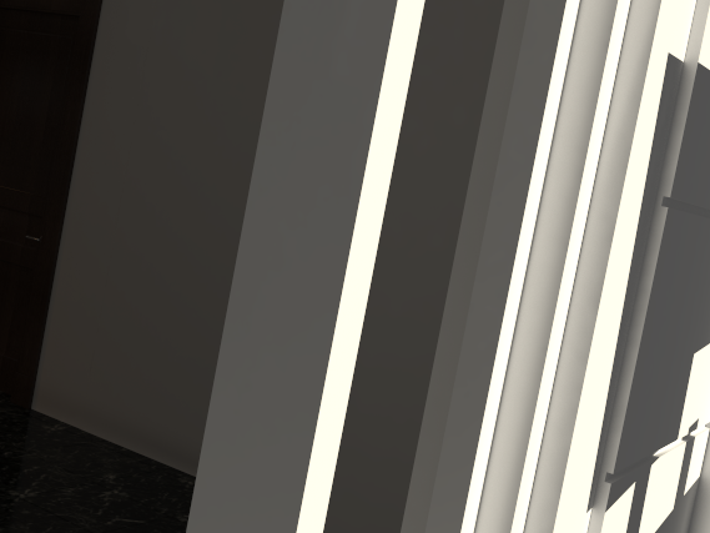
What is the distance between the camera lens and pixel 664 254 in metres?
2.16

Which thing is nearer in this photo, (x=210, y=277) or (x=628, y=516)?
(x=628, y=516)

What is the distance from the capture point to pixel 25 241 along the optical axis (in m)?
6.21

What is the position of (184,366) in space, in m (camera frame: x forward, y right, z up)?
(5.48, -0.85, -0.50)

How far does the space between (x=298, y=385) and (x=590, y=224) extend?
839 mm

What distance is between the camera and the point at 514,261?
187 cm

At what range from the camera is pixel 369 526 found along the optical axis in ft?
12.3

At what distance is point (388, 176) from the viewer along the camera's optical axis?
4.25 feet

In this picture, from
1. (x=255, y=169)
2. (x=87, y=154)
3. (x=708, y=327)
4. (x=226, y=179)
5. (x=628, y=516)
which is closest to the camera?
(x=255, y=169)

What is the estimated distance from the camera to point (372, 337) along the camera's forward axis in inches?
148

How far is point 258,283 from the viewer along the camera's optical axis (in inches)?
51.6

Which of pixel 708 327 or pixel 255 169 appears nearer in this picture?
pixel 255 169

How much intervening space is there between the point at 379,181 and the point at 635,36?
2.72 feet

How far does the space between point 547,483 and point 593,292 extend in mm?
344

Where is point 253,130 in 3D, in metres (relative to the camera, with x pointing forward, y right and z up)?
(5.29, -0.49, 0.66)

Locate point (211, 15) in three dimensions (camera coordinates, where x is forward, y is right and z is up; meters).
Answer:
(5.44, -0.72, 1.26)

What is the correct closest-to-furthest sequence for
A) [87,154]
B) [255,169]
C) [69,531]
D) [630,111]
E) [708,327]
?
[255,169] < [630,111] < [708,327] < [69,531] < [87,154]

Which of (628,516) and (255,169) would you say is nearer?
(255,169)

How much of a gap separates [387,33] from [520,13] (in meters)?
0.84

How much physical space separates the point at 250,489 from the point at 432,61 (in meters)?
2.56

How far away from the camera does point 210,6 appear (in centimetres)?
545

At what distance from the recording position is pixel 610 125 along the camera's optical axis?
75.9 inches

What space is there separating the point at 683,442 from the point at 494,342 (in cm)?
105
